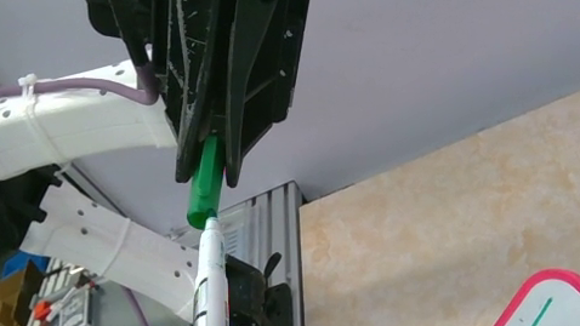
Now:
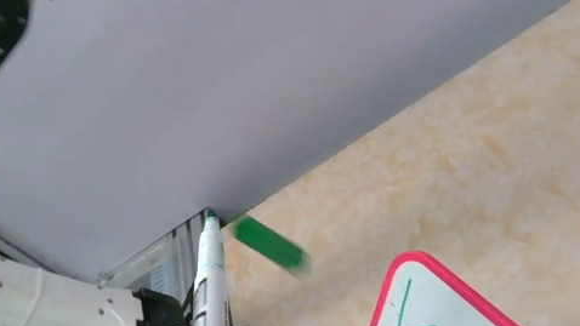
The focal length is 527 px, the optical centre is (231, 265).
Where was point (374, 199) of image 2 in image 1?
[476, 203]
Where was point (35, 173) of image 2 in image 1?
hidden
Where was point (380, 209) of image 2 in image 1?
[481, 214]
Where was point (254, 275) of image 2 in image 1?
[333, 258]
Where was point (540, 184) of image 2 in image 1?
out of view
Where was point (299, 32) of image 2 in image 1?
[430, 14]
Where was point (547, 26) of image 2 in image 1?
out of view
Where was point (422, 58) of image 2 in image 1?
[555, 62]
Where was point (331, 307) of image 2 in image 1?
[413, 305]
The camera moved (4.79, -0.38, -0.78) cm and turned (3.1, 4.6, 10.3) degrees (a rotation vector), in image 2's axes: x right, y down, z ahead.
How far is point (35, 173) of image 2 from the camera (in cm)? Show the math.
Same point in image 1: hidden, so can't triangulate
Depth: about 77.5 cm
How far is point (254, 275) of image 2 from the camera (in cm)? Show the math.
Same point in image 1: (333, 258)
Lens distortion: small
With the camera's turn undone = (333, 258) rotated by (-3.1, -4.6, -10.3) degrees = (290, 272)
Disparity in x = 290 - 254 = 36 px
Pixels from centre = 290 - 231 = 59 px
Depth = (focal length * move right - pixels from centre * move ahead) / disparity = (527 * 4.79 - 59 * (-0.78)) / 36 = (2524.33 - (-46.02)) / 36 = 2570.35 / 36 = 71.4 cm
